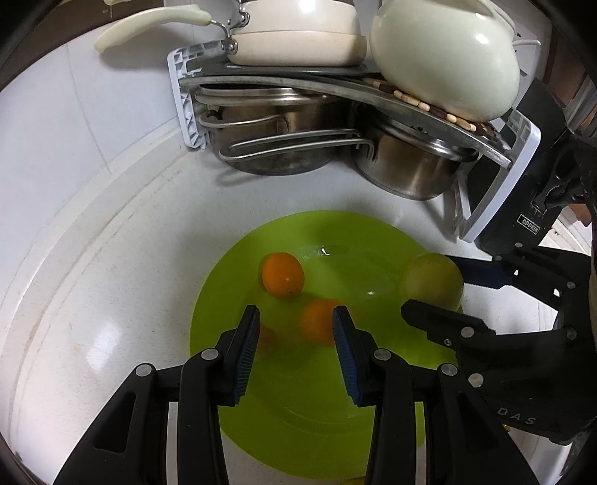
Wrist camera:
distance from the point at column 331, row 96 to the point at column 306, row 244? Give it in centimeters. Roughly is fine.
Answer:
~15 centimeters
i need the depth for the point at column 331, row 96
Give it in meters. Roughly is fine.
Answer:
~0.19 meters
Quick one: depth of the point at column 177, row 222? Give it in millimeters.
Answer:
~231 millimeters
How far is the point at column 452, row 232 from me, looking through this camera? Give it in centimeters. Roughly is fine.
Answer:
~24 centimeters
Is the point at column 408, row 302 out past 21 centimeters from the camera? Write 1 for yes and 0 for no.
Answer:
0
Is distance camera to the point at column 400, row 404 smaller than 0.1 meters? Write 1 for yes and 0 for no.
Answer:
1
